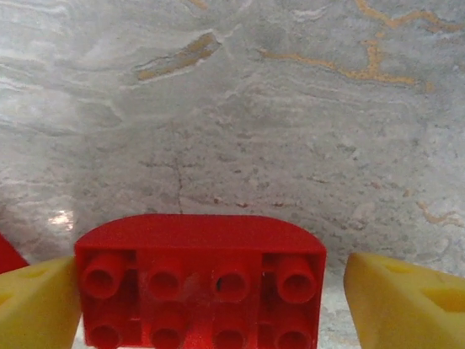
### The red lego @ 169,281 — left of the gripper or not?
yes

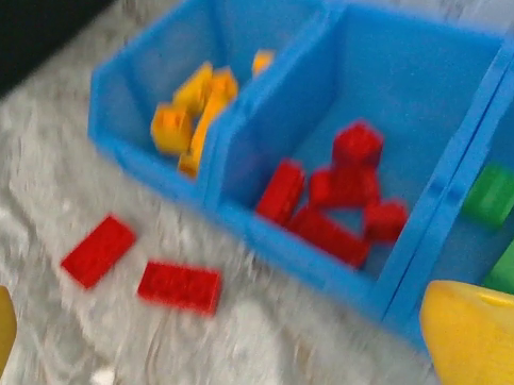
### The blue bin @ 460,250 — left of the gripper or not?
no

